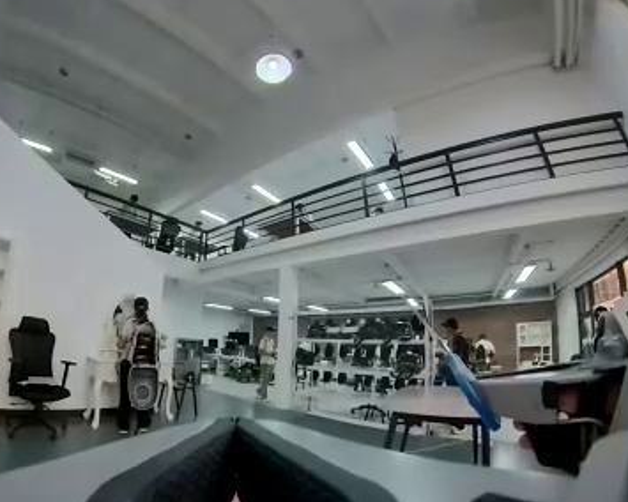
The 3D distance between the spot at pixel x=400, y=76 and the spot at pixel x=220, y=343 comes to 19 feet.
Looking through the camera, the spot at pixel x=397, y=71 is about 13 feet away.
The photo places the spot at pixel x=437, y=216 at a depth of 11 feet.
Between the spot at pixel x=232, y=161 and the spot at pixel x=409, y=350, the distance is 15 feet.
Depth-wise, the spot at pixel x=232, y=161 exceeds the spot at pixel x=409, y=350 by 6 feet.
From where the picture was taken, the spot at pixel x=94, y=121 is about 13 feet away.
